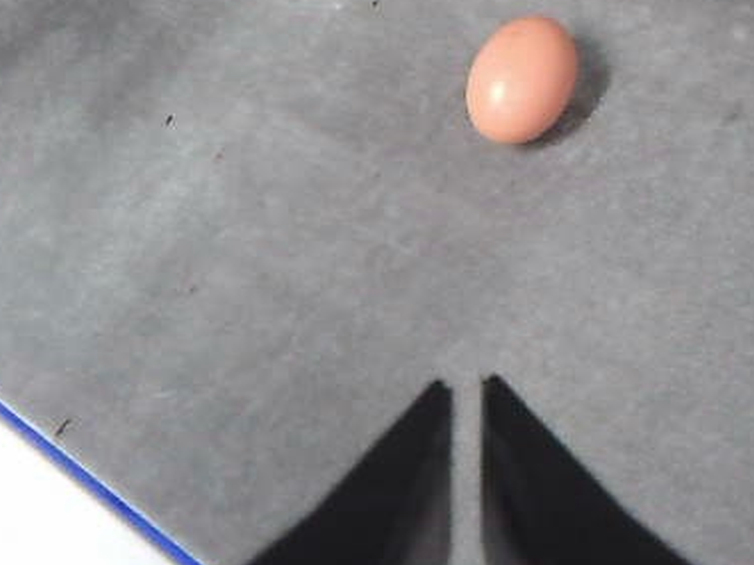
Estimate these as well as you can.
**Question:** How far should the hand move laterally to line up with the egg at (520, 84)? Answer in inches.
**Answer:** right: 0.9 inches

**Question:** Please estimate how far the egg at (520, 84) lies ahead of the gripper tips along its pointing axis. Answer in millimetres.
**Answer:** 252 millimetres

